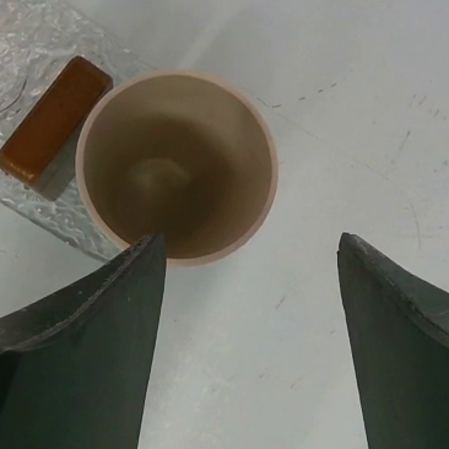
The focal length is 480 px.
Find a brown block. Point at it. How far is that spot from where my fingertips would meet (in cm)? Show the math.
Where the fingertips would meet: at (250, 244), depth ≈ 14.9 cm
Brown block: at (54, 125), depth ≈ 20.6 cm
Forward = object depth − fingertip depth = 20.6 − 14.9 = 5.7 cm
Right of the fingertips ≈ -8.5 cm
Down from the fingertips ≈ -4.4 cm
Total distance = √(forward² + right² + down²) = √(5.7² + (-8.5)² + (-4.4)²) = 11.1 cm
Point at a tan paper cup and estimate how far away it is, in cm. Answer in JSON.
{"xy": [178, 165], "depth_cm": 28.5}
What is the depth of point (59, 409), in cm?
6.9
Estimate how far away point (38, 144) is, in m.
0.20
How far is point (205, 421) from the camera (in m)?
0.28
